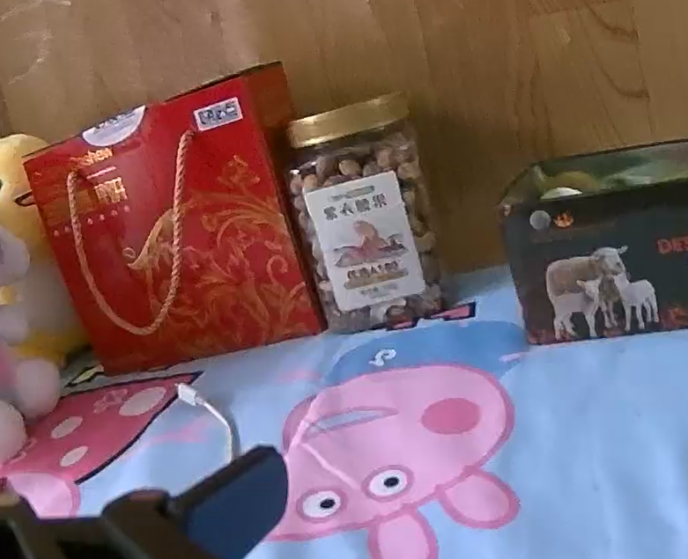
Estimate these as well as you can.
Between the surface at [560, 86] and the surface at [400, 134], the greater distance from the camera belongs to the surface at [560, 86].
The camera sees the surface at [405, 323] at a depth of 45.1 cm.
The estimated distance from the surface at [400, 134] to the surface at [247, 327] is 18.1 cm.
